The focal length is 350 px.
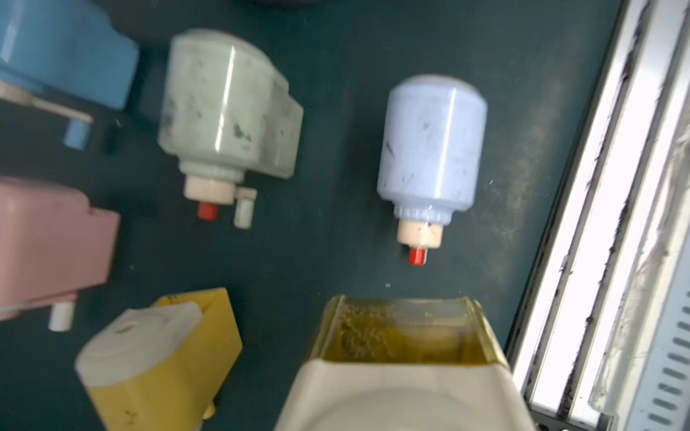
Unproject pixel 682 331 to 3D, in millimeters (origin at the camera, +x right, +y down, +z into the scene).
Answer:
(243, 78, 215)

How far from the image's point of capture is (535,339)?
0.24 m

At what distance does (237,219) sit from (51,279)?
0.11 m

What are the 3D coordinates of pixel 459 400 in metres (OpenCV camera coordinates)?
(0.022, 0.034, 0.065)

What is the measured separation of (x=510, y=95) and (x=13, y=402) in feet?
1.43

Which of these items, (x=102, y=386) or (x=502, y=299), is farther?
(x=502, y=299)

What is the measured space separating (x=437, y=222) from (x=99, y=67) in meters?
0.25

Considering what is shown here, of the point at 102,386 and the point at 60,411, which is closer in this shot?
the point at 102,386

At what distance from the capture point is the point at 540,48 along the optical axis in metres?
0.24

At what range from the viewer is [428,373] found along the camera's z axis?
2.81 inches

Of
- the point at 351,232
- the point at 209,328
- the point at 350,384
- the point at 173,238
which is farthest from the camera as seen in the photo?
the point at 173,238

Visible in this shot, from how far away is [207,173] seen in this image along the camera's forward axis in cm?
20.6

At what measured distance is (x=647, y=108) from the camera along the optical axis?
0.22 metres

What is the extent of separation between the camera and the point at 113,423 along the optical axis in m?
0.20

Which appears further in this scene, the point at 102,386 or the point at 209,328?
the point at 209,328

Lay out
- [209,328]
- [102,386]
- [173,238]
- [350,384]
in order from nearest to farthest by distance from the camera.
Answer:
[350,384], [102,386], [209,328], [173,238]

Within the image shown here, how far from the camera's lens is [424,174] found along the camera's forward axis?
171 millimetres

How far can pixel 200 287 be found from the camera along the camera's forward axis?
0.29 m

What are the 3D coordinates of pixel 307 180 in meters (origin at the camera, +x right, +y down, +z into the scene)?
(-0.025, -0.024, 0.272)

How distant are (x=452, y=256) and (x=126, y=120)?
26.6 centimetres

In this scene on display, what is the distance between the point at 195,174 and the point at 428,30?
186 mm

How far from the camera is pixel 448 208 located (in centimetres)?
18.0

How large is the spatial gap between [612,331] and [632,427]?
66mm
